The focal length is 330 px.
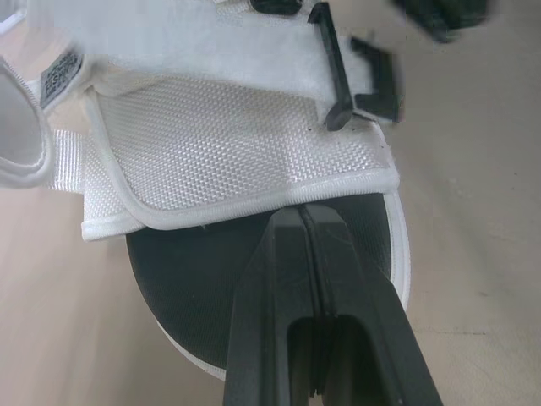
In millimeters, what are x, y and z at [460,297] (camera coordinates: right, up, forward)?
(54, -27, 95)

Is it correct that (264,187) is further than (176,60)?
Yes

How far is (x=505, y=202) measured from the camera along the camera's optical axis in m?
0.101

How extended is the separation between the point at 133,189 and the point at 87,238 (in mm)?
30

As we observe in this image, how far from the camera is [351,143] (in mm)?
97

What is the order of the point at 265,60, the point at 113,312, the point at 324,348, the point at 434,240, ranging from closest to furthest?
1. the point at 324,348
2. the point at 265,60
3. the point at 434,240
4. the point at 113,312

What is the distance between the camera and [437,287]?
9.7 cm

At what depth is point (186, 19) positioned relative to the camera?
0.074 meters

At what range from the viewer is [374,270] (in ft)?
0.210

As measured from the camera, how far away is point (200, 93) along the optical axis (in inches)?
4.06

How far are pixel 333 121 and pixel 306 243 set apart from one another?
0.037 metres

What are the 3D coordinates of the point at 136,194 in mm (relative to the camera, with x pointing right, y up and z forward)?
(-46, 3, 113)

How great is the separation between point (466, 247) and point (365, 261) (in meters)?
0.052

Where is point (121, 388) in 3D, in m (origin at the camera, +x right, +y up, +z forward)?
(-0.054, -0.067, 0.118)

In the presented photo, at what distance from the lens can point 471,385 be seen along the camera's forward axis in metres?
0.086

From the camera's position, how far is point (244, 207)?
0.099 meters

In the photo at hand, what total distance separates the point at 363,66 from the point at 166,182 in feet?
0.228

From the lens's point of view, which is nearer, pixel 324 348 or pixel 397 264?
pixel 324 348

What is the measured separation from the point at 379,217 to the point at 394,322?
46 mm

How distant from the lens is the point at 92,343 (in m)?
0.138

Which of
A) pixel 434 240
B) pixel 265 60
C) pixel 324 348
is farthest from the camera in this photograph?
pixel 434 240

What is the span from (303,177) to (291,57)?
3.2 cm

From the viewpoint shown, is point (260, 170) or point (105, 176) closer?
point (260, 170)
